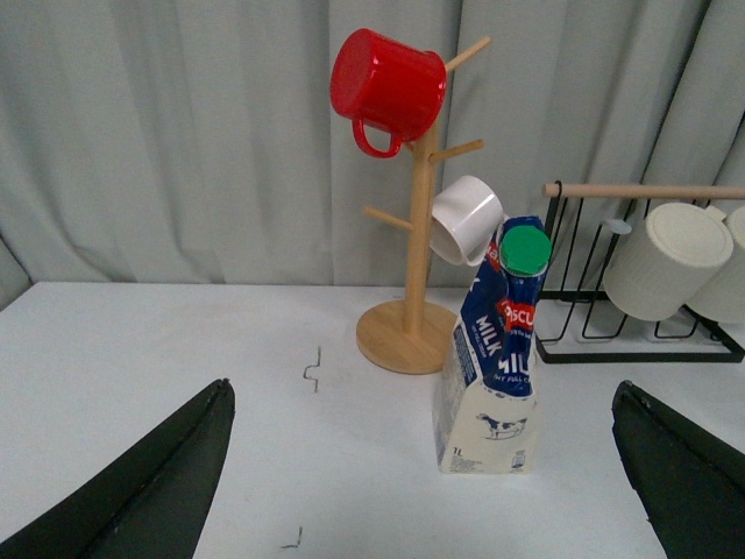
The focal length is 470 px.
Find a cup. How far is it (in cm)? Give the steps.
Pixel: (389, 84)
Edges: (364, 151), (402, 44)
Size in the image = √((402 − 364)² + (151 − 44)²) = 114 px
Real size ≈ 8.4 cm
Distance = focal length × real size / size in the image = 470 × 8.4 / 114 = 34.6 cm
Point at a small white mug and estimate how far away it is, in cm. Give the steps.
Pixel: (671, 255)
Edges: (638, 228), (698, 288)
Size in the image = √((698 − 638)² + (288 − 228)²) = 85 px
Real size ≈ 7.6 cm
Distance = focal length × real size / size in the image = 470 × 7.6 / 85 = 42.0 cm
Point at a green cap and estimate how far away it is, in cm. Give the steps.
Pixel: (526, 245)
Edges: (502, 242), (549, 258)
Size in the image = √((549 − 502)² + (258 − 242)²) = 50 px
Real size ≈ 2.9 cm
Distance = focal length × real size / size in the image = 470 × 2.9 / 50 = 27.3 cm
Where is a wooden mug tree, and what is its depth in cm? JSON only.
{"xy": [402, 334], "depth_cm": 51.7}
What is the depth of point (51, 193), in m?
0.534
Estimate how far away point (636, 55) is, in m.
0.445
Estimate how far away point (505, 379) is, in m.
0.301
